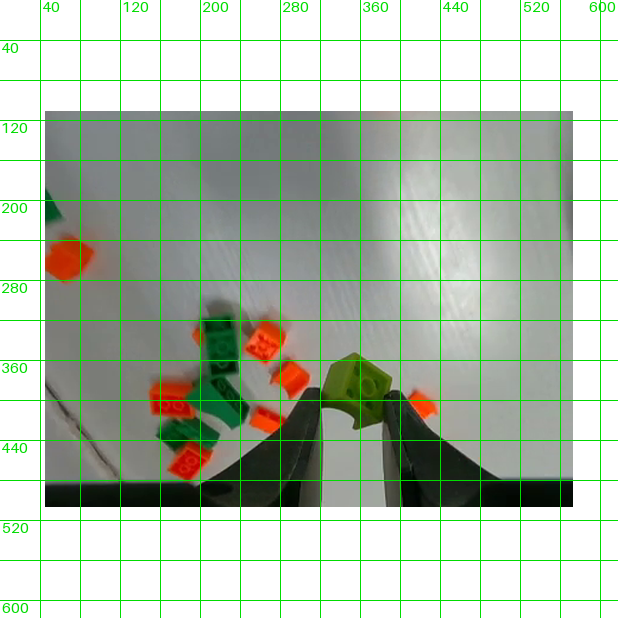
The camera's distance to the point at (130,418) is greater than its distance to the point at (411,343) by 1.6 inches.
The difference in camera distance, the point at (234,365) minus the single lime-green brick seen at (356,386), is 4.3 inches.
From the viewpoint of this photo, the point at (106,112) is 8.8 inches away.
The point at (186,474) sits 11.5 inches from the camera.
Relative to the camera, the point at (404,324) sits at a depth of 9.8 inches.
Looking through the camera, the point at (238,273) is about 9.7 inches away.
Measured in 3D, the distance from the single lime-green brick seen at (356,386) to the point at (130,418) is 7.7 inches.
